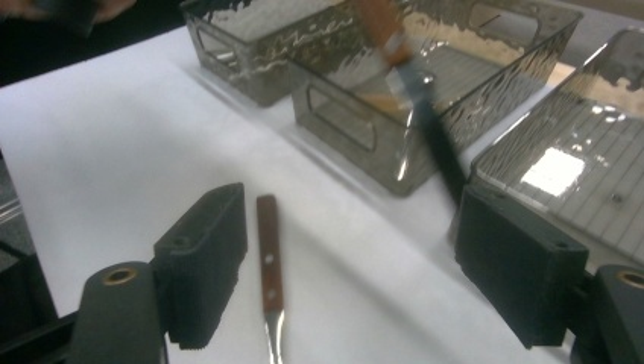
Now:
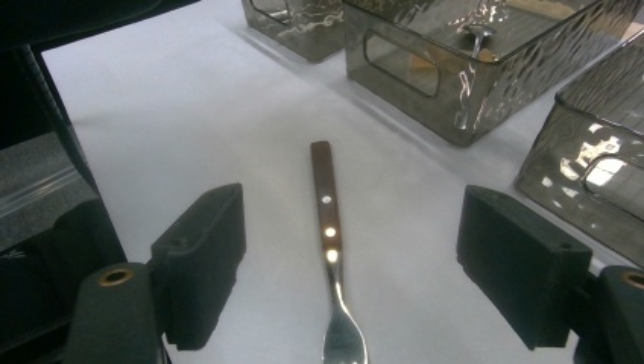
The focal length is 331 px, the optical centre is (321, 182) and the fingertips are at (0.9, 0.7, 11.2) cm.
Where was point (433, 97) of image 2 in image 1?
[372, 151]
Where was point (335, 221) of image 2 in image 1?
[274, 284]
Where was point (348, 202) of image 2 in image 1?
[292, 257]
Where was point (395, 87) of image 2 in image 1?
[338, 137]
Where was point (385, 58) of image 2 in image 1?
[326, 106]
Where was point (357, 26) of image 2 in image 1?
[300, 79]
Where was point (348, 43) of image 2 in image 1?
[293, 91]
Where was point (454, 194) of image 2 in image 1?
[393, 247]
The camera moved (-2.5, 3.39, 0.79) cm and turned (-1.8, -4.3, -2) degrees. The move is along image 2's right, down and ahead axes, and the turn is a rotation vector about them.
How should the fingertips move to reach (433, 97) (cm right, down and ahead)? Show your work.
Same point in image 1: (372, 151)
Lens distortion: small
Without the rotation = (372, 151) rotated by (1.8, 4.3, 2) degrees = (399, 142)
Shift in y = 142 - 97 = 45 px
Pixels from centre = 142 - 182 = -40 px
Depth = (focal length * move down - pixels from centre * move ahead) / shift = (331 * 3.39 - (-40) * 0.79) / 45 = (1122.09 - (-31.6)) / 45 = 1153.69 / 45 = 25.6 cm
Right of the camera = (x - centre x) * depth / focal length = (433 - 321) * 25.6 / 331 = 8.7 cm
Down from the camera = (y - centre y) * depth / focal length = (97 - 182) * 25.6 / 331 = -6.6 cm
Offset = (right, down, depth) - fingertips = (8.7, -6.6, 25.6) - (0.9, 0.7, 11.2) = (7.8, -7.3, 14.4) cm
Between the fingers? no
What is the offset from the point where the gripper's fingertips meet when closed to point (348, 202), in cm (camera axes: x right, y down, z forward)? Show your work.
Same point in image 1: (292, 257)
Lens distortion: small
Without the rotation = (292, 257) rotated by (1.8, 4.3, 2) degrees = (315, 245)
Shift in y = 245 - 202 = 43 px
Pixels from centre = 245 - 182 = 63 px
Depth = (focal length * move down - pixels from centre * move ahead) / shift = (331 * 3.39 - 63 * 0.79) / 43 = (1122.09 - 49.77) / 43 = 1072.32 / 43 = 24.9 cm
Right of the camera = (x - centre x) * depth / focal length = (348 - 321) * 24.9 / 331 = 2.0 cm
Down from the camera = (y - centre y) * depth / focal length = (202 - 182) * 24.9 / 331 = 1.5 cm
Offset = (right, down, depth) - fingertips = (2.0, 1.5, 24.9) - (0.9, 0.7, 11.2) = (1.1, 0.8, 13.7) cm
Between the fingers? no
